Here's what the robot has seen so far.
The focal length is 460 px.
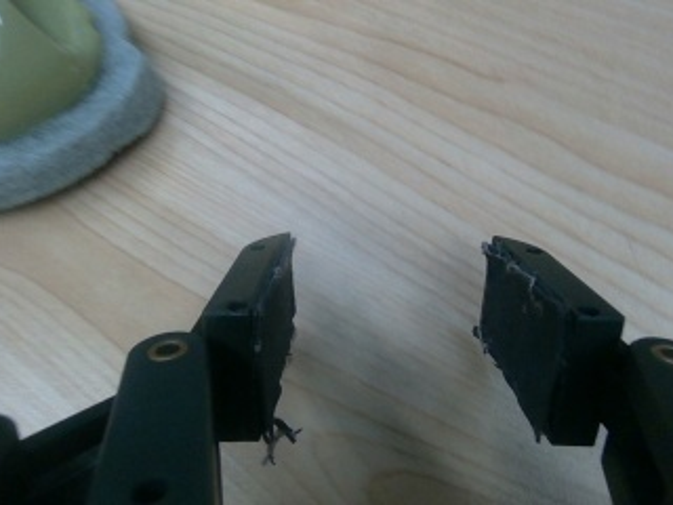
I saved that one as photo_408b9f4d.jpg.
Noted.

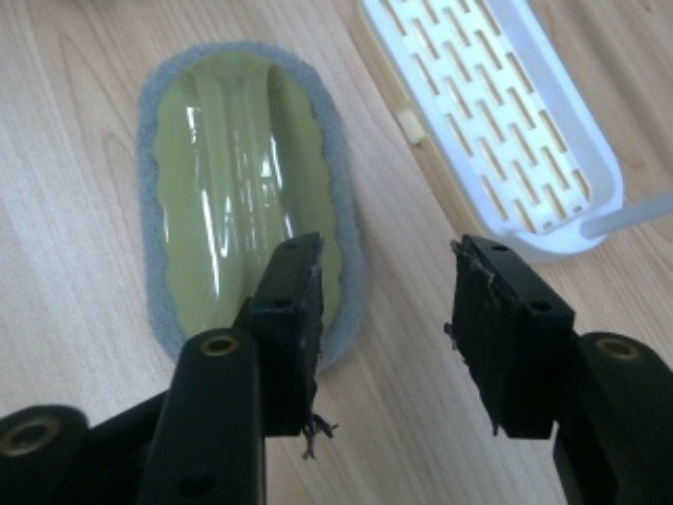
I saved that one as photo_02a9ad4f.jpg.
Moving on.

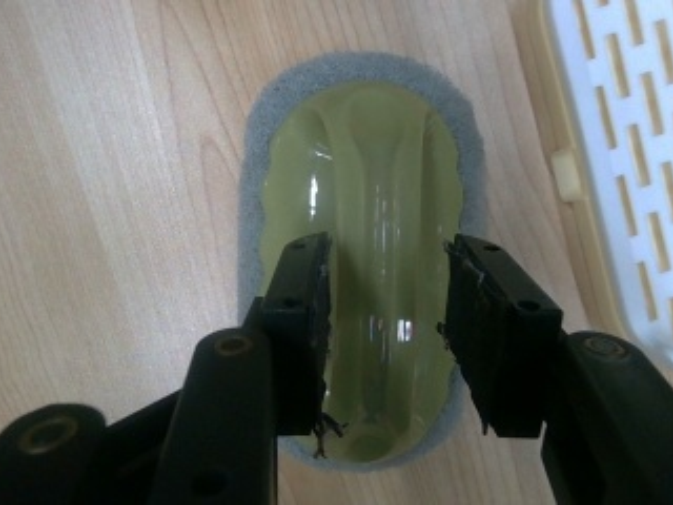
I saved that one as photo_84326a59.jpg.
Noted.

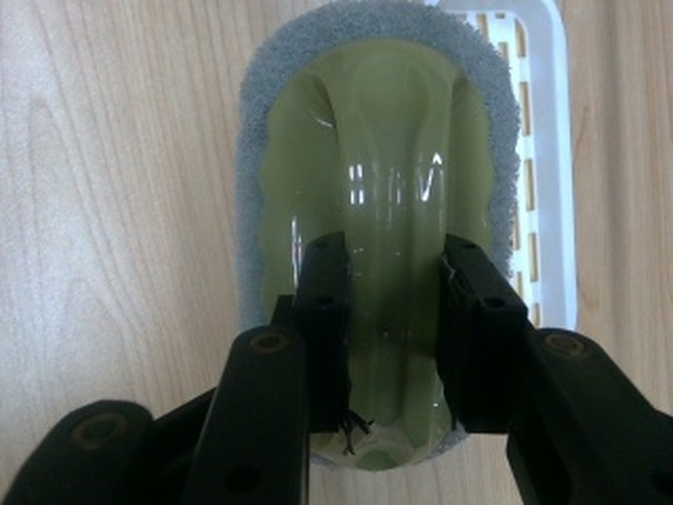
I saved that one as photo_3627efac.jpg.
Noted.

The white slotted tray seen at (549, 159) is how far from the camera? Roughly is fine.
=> Roughly 19 cm.
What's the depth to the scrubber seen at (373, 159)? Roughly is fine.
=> Roughly 9 cm.
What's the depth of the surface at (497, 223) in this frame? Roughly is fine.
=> Roughly 12 cm.
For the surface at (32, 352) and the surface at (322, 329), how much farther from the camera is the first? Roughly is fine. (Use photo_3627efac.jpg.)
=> Roughly 8 cm.
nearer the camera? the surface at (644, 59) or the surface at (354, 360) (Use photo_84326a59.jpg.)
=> The surface at (354, 360).
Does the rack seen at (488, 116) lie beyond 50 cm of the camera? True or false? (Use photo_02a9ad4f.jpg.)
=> False.
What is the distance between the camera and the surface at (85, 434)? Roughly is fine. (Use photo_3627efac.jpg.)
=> Roughly 6 cm.
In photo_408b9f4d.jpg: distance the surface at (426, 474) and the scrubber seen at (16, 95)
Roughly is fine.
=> Roughly 14 cm.
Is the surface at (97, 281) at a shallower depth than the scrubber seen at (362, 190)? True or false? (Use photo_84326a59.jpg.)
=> False.
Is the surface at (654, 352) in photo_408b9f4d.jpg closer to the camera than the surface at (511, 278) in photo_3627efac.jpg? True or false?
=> True.
